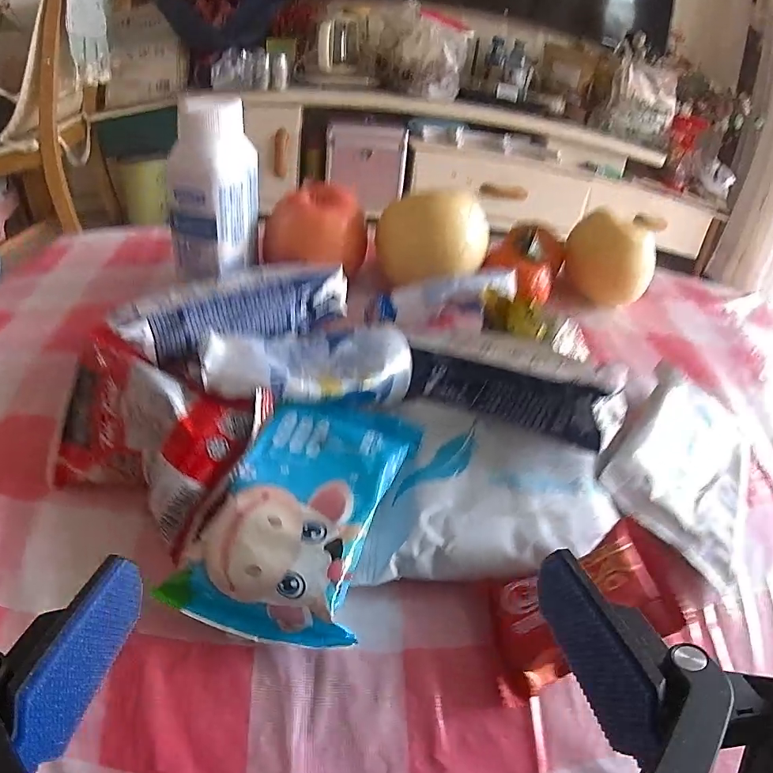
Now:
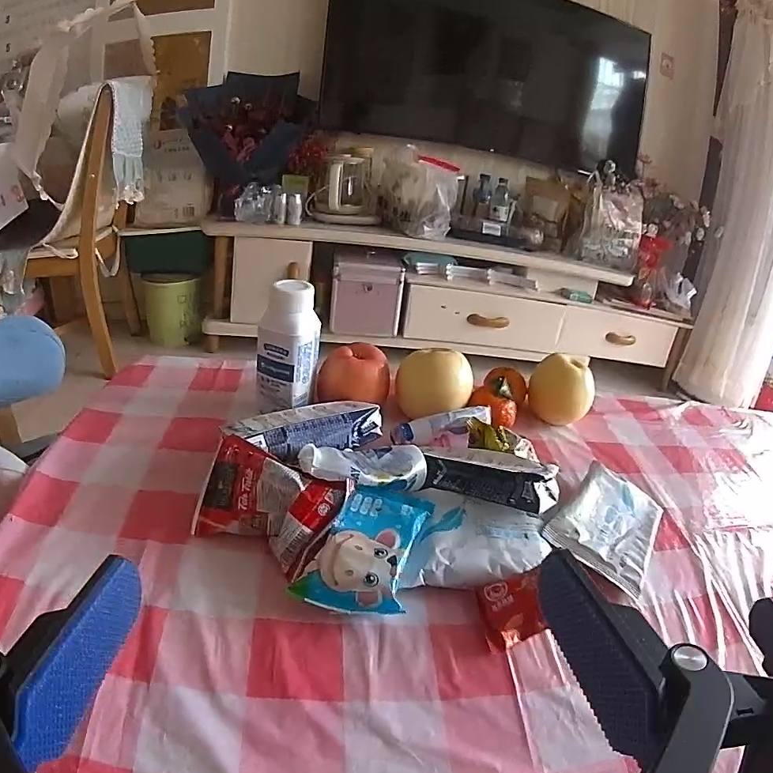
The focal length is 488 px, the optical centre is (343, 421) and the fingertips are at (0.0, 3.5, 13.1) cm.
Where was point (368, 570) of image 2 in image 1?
[288, 567]
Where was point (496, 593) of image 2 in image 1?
[523, 599]
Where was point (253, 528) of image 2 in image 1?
[123, 475]
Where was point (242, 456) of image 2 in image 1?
[104, 359]
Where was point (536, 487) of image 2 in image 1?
[595, 407]
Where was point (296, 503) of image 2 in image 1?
[172, 438]
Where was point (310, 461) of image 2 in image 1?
[205, 363]
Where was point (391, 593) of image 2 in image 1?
[329, 608]
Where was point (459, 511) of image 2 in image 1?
[466, 442]
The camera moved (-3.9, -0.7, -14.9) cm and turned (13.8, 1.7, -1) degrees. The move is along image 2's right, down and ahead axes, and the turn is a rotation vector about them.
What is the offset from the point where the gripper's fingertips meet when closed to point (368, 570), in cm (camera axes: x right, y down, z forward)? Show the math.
Same point in image 1: (288, 567)
Lens distortion: small
With the camera's turn undone = (288, 567) rotated by (-13.8, -1.7, 1) degrees = (262, 708)
Disparity in y = 708 - 570 = 138 px
Pixels from centre = 708 - 421 = 287 px
Depth = (focal length · move down - pixels from centre · move ahead) / disparity = (488 · (-0.7) - 287 · (-14.9)) / 138 = (-341.6 - (-4276.3)) / 138 = 3934.7 / 138 = 28.5 cm
Right of the camera ≈ 1.5 cm
Down from the camera ≈ 9.1 cm
Offset = (right, down, depth) - fingertips = (1.5, 9.1, 28.5) - (0.0, 3.5, 13.1) = (1.5, 5.6, 15.4) cm
Is that point where the fingertips would close? no
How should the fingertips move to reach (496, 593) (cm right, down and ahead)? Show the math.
Same point in image 1: (523, 599)
Lens distortion: significant, but it mostly cancels in the depth
With the camera's turn undone = (523, 599) rotated by (-13.8, -1.7, 1) degrees = (524, 749)
Disparity in y = 749 - 593 = 156 px
Pixels from centre = 749 - 421 = 328 px
Depth = (focal length · move down - pixels from centre · move ahead) / disparity = (488 · (-0.7) - 328 · (-14.9)) / 156 = (-341.6 - (-4887.2)) / 156 = 4545.6 / 156 = 29.1 cm
Right of the camera ≈ 10.0 cm
Down from the camera ≈ 11.2 cm
Offset = (right, down, depth) - fingertips = (10.0, 11.2, 29.1) - (0.0, 3.5, 13.1) = (10.0, 7.7, 16.0) cm
Is that point where the fingertips would close? no
